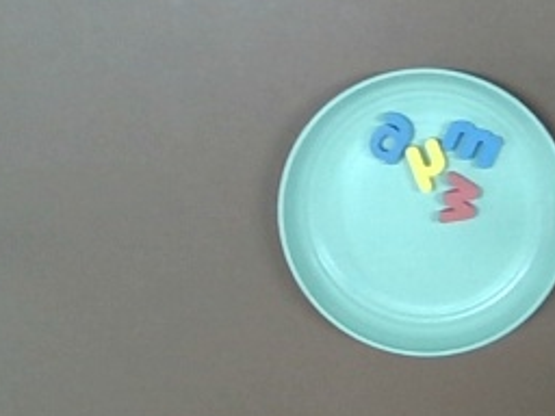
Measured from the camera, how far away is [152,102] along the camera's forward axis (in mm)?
610

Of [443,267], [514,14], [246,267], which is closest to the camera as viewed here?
[514,14]

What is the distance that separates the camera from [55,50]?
0.617 metres

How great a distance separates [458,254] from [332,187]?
0.100 m

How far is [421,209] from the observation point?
0.580 meters

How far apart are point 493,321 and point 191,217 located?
0.227 metres

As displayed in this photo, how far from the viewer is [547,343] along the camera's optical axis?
1.920 ft

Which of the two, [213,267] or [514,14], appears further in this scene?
[213,267]

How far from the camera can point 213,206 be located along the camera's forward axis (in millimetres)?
617

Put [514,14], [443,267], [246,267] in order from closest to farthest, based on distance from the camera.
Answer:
[514,14] < [443,267] < [246,267]

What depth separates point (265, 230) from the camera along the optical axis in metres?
0.612

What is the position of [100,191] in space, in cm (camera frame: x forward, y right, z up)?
(63.2, -12.4, 1.2)

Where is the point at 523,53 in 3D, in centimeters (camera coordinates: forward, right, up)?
(54.8, 16.6, 10.5)

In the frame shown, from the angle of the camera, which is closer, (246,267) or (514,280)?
(514,280)

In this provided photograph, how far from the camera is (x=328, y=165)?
0.586 meters

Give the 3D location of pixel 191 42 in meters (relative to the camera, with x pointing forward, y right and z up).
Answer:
(0.595, -0.057, 0.115)

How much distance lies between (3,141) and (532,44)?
1.254ft

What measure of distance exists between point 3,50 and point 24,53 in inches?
0.63

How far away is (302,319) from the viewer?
0.620 m

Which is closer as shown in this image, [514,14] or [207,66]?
[514,14]

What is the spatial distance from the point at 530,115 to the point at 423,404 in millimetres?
228

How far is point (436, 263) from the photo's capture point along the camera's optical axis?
23.00 inches

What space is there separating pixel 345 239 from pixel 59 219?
21.0 centimetres
